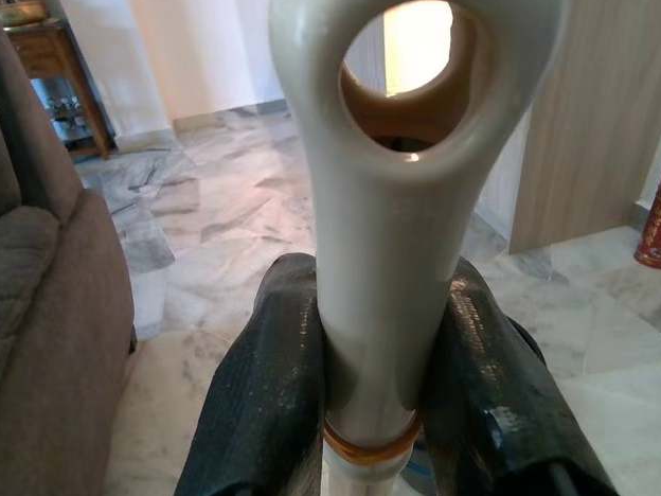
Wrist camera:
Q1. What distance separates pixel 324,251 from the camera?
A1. 0.062 meters

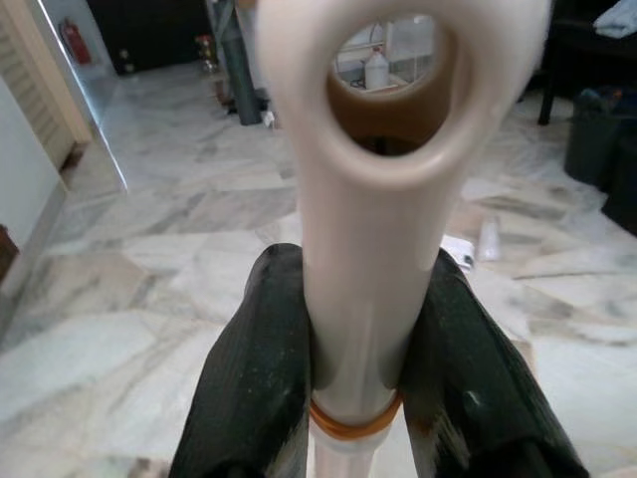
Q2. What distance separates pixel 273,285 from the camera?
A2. 0.072 meters

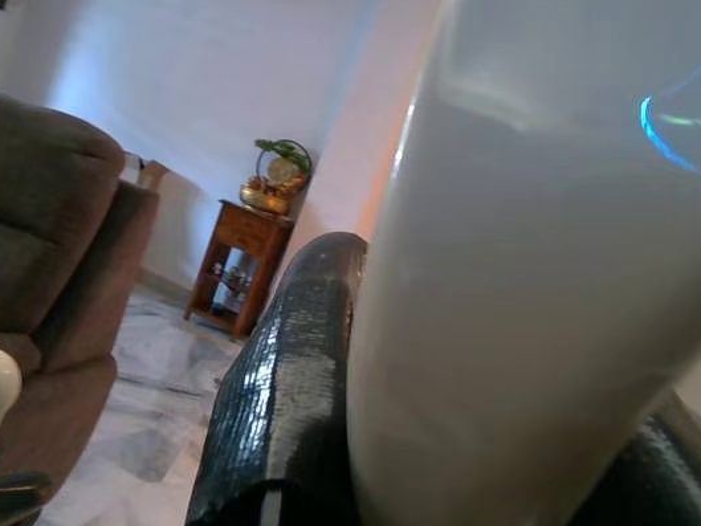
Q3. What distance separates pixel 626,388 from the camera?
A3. 0.066 meters

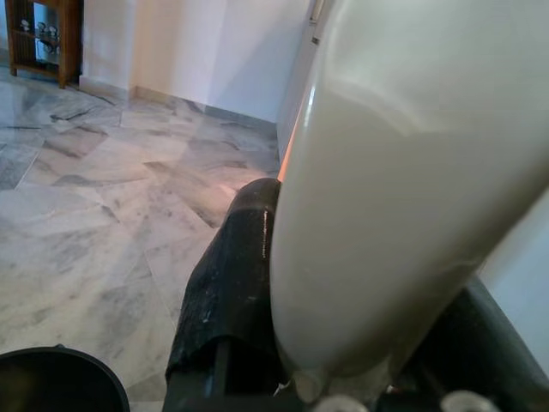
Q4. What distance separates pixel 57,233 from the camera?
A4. 1.098 meters

